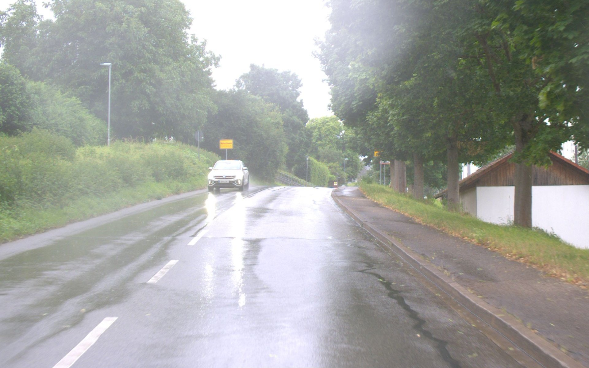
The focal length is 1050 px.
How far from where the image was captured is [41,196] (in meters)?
26.0

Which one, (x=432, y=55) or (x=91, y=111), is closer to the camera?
(x=432, y=55)

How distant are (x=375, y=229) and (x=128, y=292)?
42.4ft

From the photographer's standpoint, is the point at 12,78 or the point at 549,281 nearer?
the point at 549,281

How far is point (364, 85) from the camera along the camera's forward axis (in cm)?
4449

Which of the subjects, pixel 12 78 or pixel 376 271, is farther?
pixel 12 78

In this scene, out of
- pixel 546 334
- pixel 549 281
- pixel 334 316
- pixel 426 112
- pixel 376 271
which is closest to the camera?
pixel 546 334

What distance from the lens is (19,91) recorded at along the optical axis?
173 feet

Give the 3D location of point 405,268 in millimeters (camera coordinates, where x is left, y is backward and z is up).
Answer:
(-1699, -15789, -1311)

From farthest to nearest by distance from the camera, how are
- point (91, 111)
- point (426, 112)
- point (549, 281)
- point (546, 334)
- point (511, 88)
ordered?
point (91, 111)
point (426, 112)
point (511, 88)
point (549, 281)
point (546, 334)

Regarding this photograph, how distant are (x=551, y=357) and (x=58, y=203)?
64.1ft

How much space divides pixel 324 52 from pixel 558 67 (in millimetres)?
40290

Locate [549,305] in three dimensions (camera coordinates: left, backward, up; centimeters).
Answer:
(-263, -1076, -127)

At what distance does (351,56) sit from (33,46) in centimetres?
2824

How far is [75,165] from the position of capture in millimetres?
31474

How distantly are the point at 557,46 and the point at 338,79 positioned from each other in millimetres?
38978

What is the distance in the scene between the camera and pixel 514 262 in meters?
15.3

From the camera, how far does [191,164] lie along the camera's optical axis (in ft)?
173

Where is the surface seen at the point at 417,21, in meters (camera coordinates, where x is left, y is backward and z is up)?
(-2.69, -22.55, 3.38)

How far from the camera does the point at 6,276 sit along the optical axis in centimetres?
2292

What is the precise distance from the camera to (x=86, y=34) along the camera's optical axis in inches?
2795

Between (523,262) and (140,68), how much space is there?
57.2 meters

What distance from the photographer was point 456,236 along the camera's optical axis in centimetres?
2056
